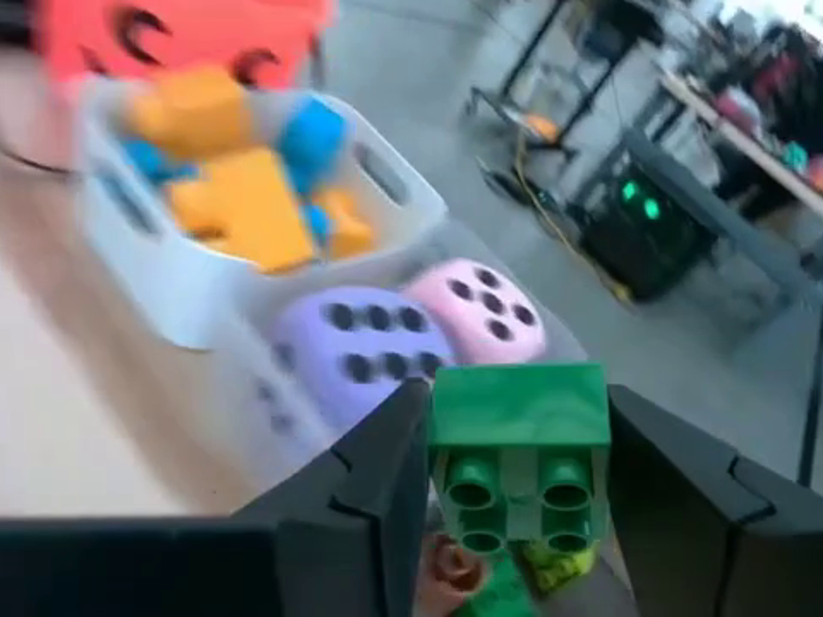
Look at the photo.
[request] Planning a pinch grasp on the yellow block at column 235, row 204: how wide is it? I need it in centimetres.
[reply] roughly 5.1 centimetres
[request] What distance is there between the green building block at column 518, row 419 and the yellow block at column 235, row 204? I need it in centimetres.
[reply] roughly 23.7 centimetres
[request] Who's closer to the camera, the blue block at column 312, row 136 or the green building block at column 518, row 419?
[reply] the green building block
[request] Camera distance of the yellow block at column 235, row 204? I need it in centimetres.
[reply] roughly 28.6 centimetres
